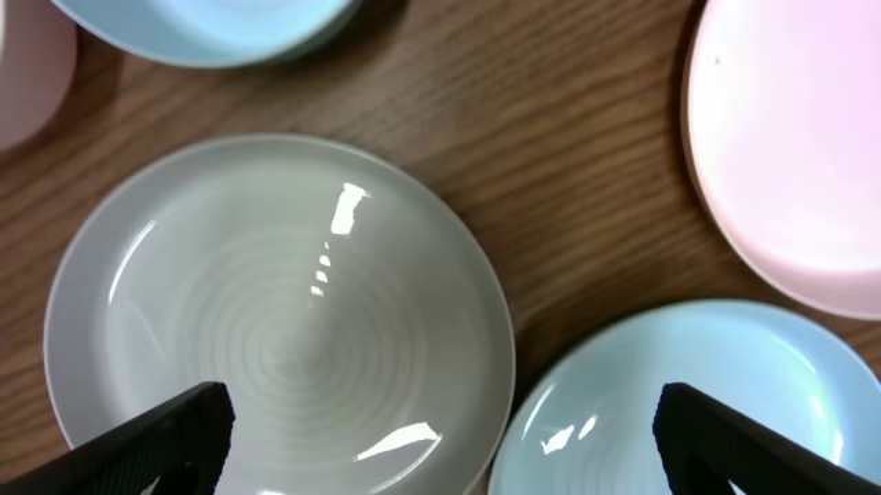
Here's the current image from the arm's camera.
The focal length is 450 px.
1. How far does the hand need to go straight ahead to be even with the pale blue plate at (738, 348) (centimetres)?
About 9.6 centimetres.
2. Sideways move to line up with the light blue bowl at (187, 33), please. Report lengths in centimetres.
It comes to 9.7 centimetres to the left.
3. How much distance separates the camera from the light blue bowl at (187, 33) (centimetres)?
Somewhere near 17.1 centimetres.
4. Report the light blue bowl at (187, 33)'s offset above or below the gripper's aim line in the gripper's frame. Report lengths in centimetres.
The gripper should go 7.5 centimetres up.
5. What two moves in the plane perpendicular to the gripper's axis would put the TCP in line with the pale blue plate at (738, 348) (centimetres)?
It's 13.9 centimetres to the right and 5.7 centimetres down in the gripper's frame.
